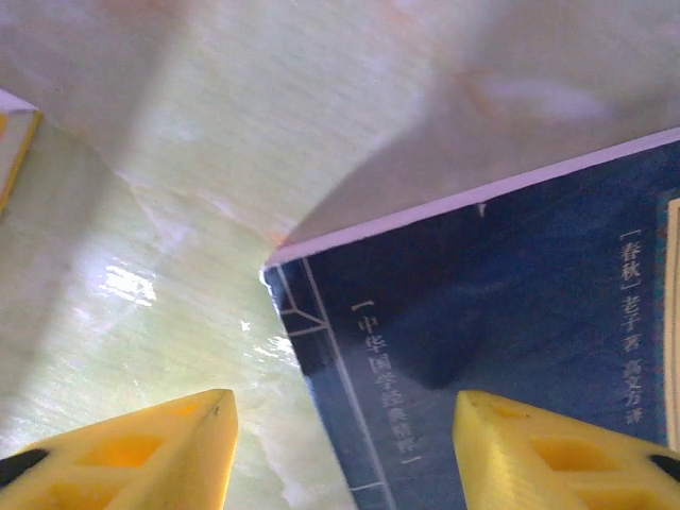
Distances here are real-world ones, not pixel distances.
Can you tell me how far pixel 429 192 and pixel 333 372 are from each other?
46 mm

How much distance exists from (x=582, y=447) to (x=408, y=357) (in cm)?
3.8

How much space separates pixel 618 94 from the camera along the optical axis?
0.089 m

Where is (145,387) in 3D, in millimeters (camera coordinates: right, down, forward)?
(-47, 32, 100)

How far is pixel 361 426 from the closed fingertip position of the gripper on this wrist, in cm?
1.6

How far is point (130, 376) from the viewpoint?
0.099 meters

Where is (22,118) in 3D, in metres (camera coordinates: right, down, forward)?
(-0.059, -0.025, 0.076)

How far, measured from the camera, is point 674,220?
9.0 centimetres

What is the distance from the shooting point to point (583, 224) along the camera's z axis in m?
0.089

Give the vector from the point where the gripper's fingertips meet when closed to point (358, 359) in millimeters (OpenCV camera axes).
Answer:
(3, -6, 0)

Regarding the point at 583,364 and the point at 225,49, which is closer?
the point at 225,49

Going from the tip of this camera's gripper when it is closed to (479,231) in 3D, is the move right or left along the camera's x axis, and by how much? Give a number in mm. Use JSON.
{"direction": "right", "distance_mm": 28}

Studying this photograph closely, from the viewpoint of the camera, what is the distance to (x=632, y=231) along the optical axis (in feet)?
0.296

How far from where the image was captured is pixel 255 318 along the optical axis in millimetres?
97

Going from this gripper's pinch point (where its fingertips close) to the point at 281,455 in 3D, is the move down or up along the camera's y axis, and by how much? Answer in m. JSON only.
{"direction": "down", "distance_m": 0.024}

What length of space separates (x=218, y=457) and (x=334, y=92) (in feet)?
0.250

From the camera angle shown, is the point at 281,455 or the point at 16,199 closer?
the point at 16,199

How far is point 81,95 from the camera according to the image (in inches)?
3.04

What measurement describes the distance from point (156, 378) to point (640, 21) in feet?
0.431

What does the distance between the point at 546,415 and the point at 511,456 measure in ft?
0.055

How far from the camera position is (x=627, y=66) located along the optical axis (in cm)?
8.7

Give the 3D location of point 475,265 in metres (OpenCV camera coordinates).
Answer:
(0.029, 0.002, 0.089)

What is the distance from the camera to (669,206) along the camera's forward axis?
89 millimetres

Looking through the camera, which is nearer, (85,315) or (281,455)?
(85,315)

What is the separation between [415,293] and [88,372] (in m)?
0.078
